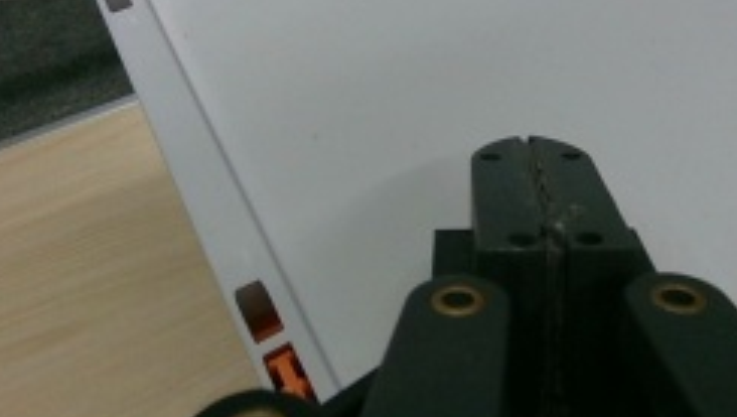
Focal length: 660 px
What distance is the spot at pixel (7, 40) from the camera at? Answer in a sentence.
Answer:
The camera is 50.8 inches from the spot at pixel (7, 40).
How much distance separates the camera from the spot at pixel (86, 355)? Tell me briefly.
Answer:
About 11.5 inches.
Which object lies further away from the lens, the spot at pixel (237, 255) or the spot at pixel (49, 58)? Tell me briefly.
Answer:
Looks like the spot at pixel (49, 58).
